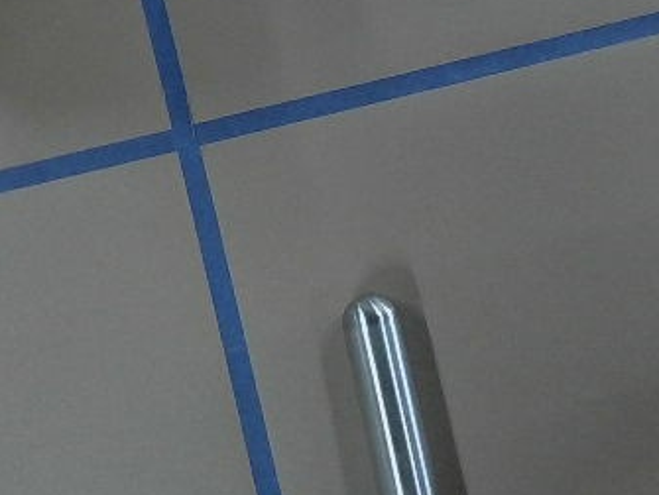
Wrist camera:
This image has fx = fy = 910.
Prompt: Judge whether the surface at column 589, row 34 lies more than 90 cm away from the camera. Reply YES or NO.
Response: NO.

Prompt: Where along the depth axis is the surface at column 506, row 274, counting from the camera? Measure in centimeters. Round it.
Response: About 39 cm.

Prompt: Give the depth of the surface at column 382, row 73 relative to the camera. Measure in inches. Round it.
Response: About 15 in.

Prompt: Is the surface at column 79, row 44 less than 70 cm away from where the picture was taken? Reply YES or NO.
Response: YES.

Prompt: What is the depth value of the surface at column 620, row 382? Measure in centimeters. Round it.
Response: About 40 cm.

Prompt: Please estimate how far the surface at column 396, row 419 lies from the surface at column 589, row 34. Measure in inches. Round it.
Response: About 7 in.

